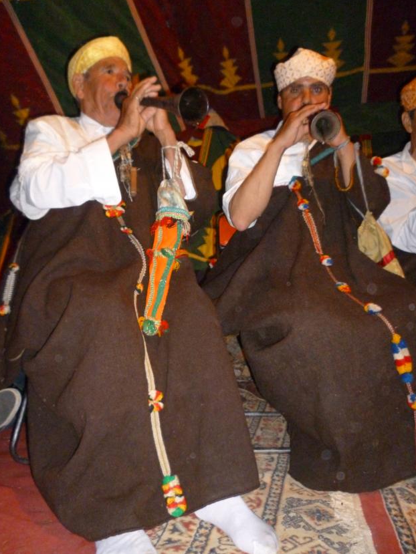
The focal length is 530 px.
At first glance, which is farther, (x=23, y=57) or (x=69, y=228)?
(x=23, y=57)

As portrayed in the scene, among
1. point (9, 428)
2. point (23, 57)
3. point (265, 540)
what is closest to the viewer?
point (265, 540)

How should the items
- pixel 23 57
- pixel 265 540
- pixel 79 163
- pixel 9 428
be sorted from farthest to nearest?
pixel 23 57, pixel 9 428, pixel 79 163, pixel 265 540

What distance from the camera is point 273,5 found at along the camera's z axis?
2.36m

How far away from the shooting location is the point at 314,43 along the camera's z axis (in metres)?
2.45

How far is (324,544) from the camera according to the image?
120cm

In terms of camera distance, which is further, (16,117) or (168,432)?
(16,117)

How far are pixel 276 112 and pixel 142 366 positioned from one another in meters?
1.87

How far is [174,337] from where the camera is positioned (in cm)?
135

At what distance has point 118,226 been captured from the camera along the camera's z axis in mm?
1541

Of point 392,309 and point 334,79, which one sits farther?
point 334,79

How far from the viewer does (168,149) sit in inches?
64.3

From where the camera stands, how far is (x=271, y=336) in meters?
1.45

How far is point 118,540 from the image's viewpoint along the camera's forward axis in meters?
1.19

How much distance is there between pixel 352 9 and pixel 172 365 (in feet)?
6.23

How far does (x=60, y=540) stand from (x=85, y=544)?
0.07 metres

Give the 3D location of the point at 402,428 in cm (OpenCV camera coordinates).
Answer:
(52, 40, 139)

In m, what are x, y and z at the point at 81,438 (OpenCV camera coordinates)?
(-0.29, 0.37, 1.19)

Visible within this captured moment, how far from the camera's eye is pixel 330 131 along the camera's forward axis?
161 cm

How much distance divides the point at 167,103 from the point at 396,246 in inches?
38.5

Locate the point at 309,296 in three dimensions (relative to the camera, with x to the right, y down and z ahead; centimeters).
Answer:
(28, 5, 143)

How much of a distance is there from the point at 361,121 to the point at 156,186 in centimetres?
133

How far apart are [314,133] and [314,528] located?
1093 mm
